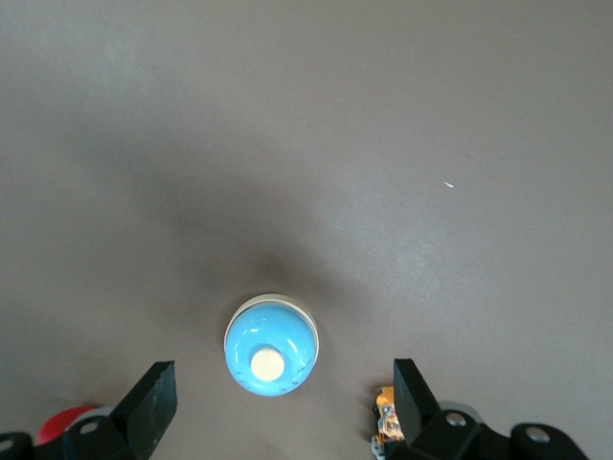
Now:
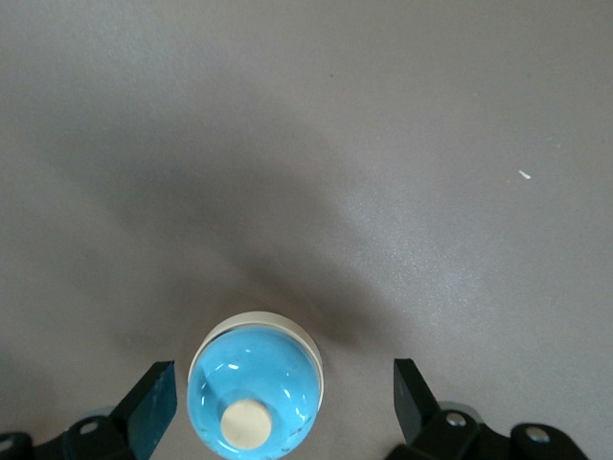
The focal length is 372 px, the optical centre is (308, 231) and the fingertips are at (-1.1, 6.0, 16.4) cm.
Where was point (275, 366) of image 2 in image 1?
[284, 328]
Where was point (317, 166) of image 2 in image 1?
[302, 188]
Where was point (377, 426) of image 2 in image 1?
[360, 370]
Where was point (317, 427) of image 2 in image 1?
[317, 374]
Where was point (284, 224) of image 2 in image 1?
[282, 230]
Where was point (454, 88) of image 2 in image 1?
[394, 128]
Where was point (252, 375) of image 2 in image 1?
[268, 334]
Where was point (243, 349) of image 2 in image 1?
[261, 318]
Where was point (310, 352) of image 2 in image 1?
[308, 319]
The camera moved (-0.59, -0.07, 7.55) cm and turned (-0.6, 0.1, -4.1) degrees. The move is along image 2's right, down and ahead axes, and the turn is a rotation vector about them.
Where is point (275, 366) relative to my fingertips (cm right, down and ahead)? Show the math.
Same point in image 1: (284, 328)
Lens distortion: small
With the camera's turn undone = (284, 328) rotated by (0.6, -0.1, 4.1) degrees = (277, 322)
Shift in y = 322 - 366 = -44 px
Pixels from centre = 322 - 231 = 91 px
Depth = (focal length * move down - pixels from centre * move ahead) / shift = (372 * (-0.07) - 91 * 7.55) / (-44) = (-26.04 - 687.05) / (-44) = -713.09 / (-44) = 16.2 cm
Right of the camera = (x - centre x) * depth / focal length = (275 - 308) * 16.2 / 372 = -1.4 cm
Down from the camera = (y - centre y) * depth / focal length = (366 - 231) * 16.2 / 372 = 5.9 cm
From the fingertips = (right, down, depth) - fingertips = (-1.4, 5.9, 16.2) - (-1.1, 6.0, 16.4) = (-0.3, -0.1, -0.2) cm
Between the fingers? yes
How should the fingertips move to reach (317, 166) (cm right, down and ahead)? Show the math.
Same point in image 1: (302, 188)
Lens distortion: small
With the camera's turn undone = (302, 188) rotated by (0.6, -0.1, 4.1) degrees = (305, 184)
Shift in y = 184 - 166 = 18 px
Pixels from centre = 184 - 231 = -47 px
Depth = (focal length * move down - pixels from centre * move ahead) / shift = (372 * (-0.07) - (-47) * 7.55) / 18 = (-26.04 - (-354.85)) / 18 = 328.81 / 18 = 18.3 cm
Right of the camera = (x - centre x) * depth / focal length = (317 - 308) * 18.3 / 372 = 0.4 cm
Down from the camera = (y - centre y) * depth / focal length = (166 - 231) * 18.3 / 372 = -3.2 cm
From the fingertips = (right, down, depth) - fingertips = (0.4, -3.2, 18.3) - (-1.1, 6.0, 16.4) = (1.5, -9.2, 1.9) cm
Between the fingers? no
